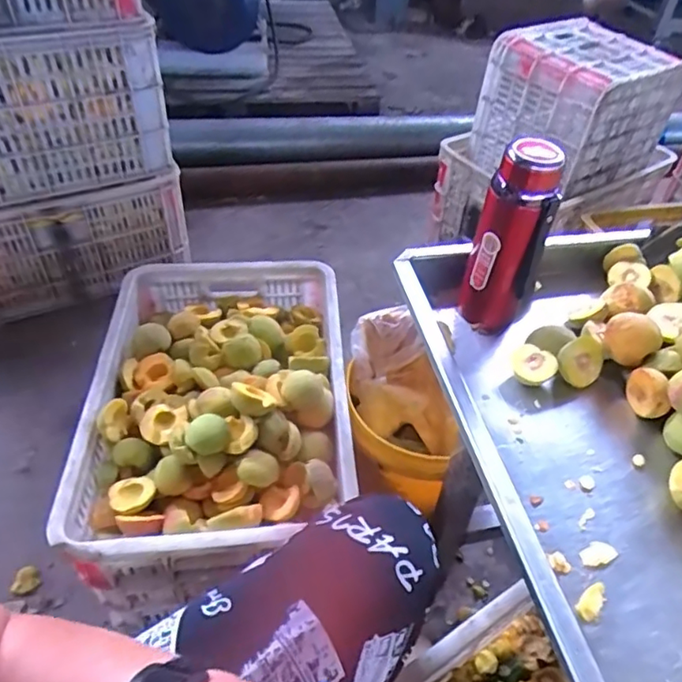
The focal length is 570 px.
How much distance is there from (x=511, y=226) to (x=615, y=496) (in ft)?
1.001

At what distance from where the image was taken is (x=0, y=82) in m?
1.087

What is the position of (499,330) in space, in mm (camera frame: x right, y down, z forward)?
(203, -14, 730)

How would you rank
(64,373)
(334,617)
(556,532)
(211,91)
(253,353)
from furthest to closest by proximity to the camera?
(211,91)
(64,373)
(253,353)
(556,532)
(334,617)

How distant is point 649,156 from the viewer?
4.170 ft

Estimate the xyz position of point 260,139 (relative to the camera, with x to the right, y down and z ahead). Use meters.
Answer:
(-0.235, -0.586, 1.679)

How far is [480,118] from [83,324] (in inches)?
39.00

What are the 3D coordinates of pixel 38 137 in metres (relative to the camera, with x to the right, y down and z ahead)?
(-0.574, -0.385, 1.108)

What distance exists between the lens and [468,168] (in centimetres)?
120.6

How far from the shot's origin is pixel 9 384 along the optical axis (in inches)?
49.44

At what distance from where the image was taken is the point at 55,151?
114.2cm

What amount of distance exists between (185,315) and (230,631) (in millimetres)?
627

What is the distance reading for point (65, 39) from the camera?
3.088ft

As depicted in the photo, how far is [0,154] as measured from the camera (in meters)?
1.145

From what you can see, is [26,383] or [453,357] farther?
[26,383]

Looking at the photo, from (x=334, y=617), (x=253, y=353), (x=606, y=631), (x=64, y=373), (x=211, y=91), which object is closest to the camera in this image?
(x=334, y=617)

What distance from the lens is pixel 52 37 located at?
952 millimetres

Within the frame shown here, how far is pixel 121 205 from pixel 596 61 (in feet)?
3.236

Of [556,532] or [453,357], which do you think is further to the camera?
[453,357]

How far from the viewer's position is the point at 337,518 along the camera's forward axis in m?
0.456

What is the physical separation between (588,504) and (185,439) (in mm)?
469

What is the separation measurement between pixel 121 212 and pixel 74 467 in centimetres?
67.7

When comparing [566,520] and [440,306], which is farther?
[440,306]
